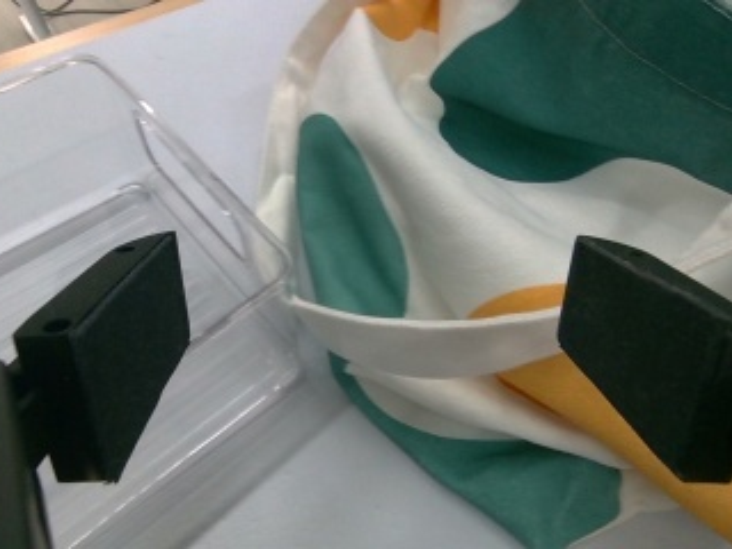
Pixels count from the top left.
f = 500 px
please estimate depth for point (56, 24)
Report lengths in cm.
approx. 149.6 cm
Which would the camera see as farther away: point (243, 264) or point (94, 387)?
point (243, 264)
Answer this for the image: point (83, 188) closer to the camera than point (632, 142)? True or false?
false
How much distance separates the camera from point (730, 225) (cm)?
approx. 14.7 cm
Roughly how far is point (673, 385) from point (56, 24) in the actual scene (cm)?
approx. 192.8 cm
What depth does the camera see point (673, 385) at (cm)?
approx. 7.7 cm
